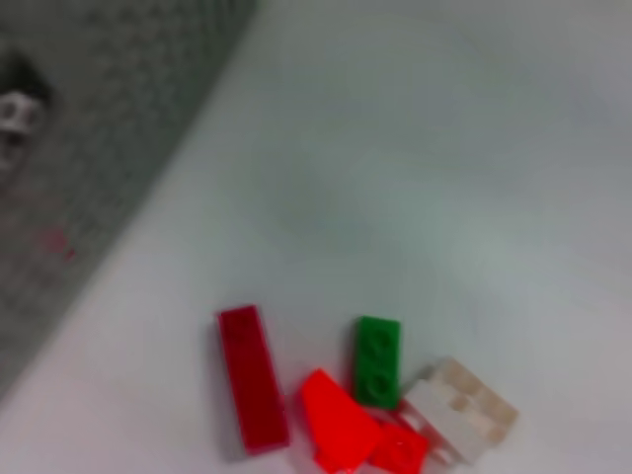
The picture puts the dark red block @ (251, 390) at a depth of 20.1 centimeters.
Looking through the camera, the point at (444, 343) is about 22.5 centimeters away.
Along the camera's viewing axis, the point at (543, 313) is 23.1 centimeters out.
